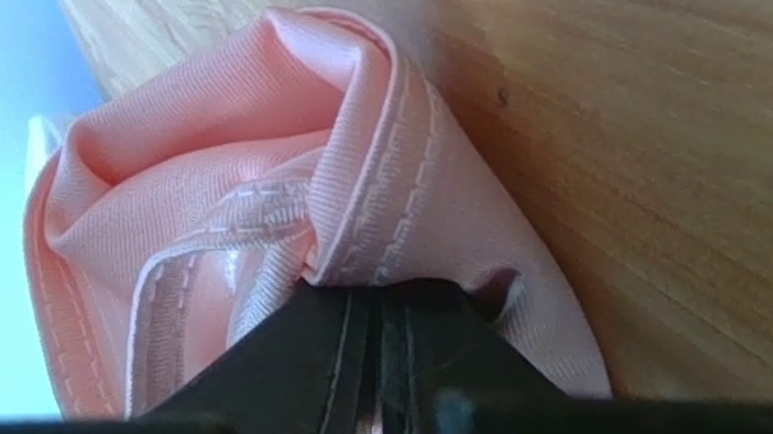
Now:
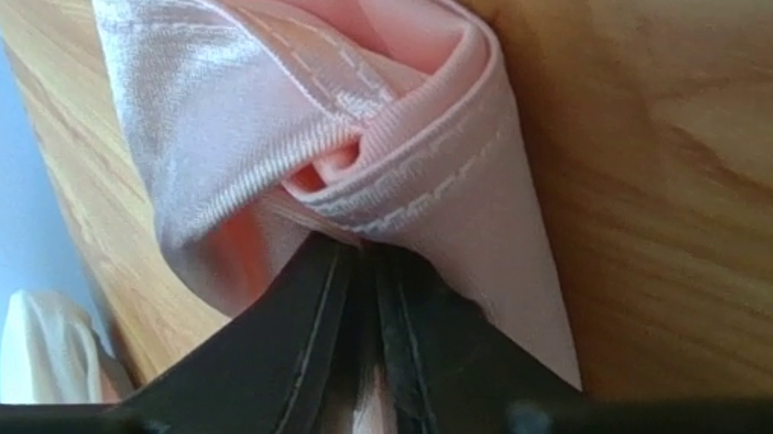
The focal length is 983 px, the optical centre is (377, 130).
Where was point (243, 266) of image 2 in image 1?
moved
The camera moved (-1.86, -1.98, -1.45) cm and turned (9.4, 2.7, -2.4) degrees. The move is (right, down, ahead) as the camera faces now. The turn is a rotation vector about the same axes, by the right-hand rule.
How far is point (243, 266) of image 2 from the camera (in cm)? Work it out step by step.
In image 1: it moved, so can't triangulate
Depth by eye ≈ 13.6 cm
